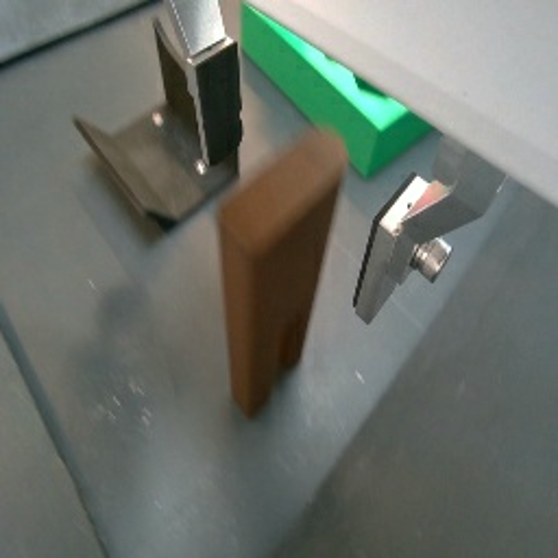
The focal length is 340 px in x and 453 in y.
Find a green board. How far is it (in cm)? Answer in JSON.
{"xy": [375, 129], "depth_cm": 32.2}
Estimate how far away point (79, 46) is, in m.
0.436
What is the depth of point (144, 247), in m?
0.307
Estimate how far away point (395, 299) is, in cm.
29.7
